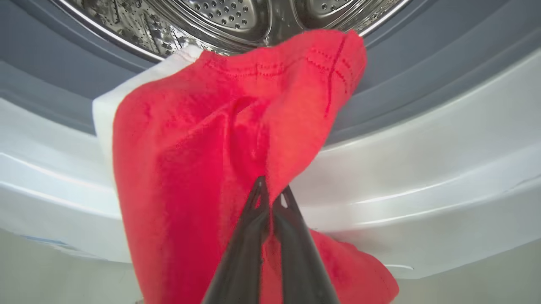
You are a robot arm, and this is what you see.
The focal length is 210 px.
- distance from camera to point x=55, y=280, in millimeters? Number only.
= 297
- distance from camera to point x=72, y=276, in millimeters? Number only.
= 304
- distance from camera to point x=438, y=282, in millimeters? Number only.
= 355
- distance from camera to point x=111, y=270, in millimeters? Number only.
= 317
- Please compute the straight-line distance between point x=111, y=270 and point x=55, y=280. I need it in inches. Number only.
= 3.4
